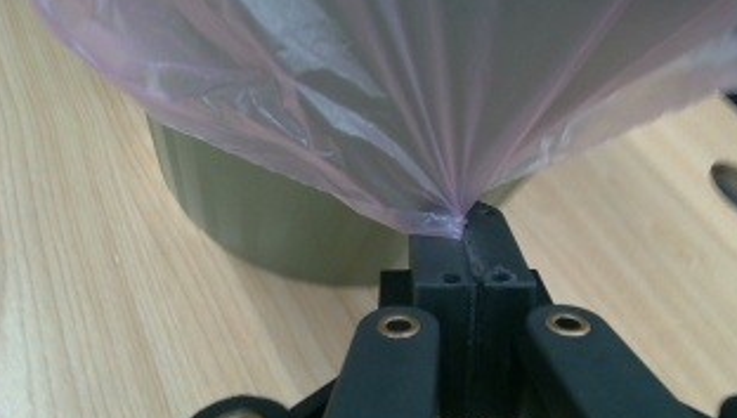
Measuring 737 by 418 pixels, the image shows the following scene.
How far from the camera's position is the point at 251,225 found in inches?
7.25

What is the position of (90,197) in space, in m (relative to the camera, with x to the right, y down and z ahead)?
(-0.107, -0.005, 0.208)

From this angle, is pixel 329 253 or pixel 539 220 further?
pixel 539 220

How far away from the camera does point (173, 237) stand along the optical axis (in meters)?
0.206

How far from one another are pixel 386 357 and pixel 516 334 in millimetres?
25

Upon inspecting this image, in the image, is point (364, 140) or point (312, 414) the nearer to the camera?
point (312, 414)

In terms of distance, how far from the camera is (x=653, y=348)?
232 millimetres

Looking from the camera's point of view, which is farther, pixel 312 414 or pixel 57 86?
pixel 57 86

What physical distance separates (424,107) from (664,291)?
223 millimetres

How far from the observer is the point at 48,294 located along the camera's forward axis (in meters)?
0.183

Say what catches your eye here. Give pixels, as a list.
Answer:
- film (428,60)

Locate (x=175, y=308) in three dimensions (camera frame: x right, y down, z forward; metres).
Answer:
(-0.068, 0.035, 0.190)

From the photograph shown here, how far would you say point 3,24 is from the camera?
250 mm

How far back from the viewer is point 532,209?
0.265 meters

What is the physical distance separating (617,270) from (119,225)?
0.756ft

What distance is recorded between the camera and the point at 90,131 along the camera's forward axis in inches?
8.90

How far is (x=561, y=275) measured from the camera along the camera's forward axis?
0.244 m

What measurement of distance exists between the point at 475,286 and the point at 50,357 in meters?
0.154
